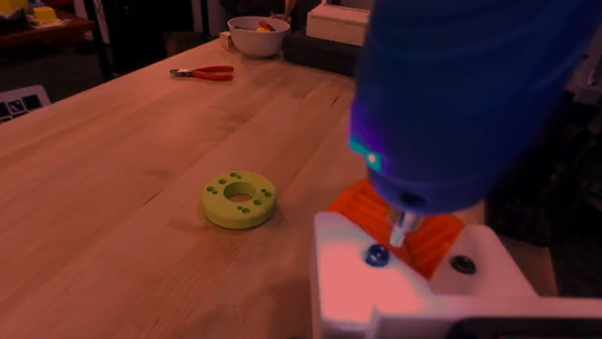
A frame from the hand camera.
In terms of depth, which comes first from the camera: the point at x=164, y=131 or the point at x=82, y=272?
The point at x=82, y=272.
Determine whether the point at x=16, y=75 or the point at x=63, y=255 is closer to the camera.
The point at x=63, y=255.
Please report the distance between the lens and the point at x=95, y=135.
Around 0.510 m.
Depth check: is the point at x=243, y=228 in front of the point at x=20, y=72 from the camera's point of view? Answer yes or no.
Yes.
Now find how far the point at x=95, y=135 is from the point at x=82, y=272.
Around 0.261 m.
